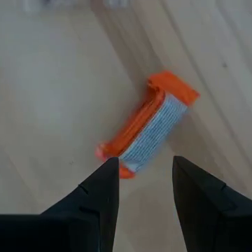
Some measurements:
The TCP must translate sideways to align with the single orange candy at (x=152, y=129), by 1.3cm to the right.
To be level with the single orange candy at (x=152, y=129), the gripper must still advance 5.8cm.
